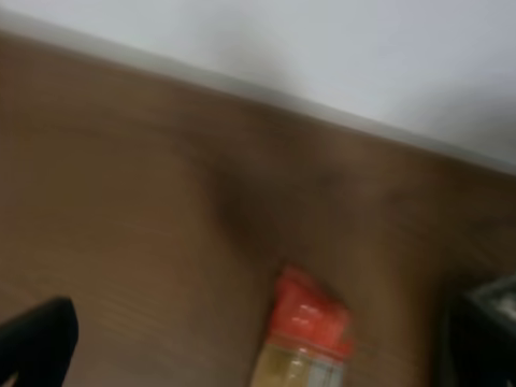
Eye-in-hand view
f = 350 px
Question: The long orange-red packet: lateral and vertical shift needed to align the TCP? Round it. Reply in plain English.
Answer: To line the gripper up with the long orange-red packet, it should move 6 cm to the right and 20 cm down.

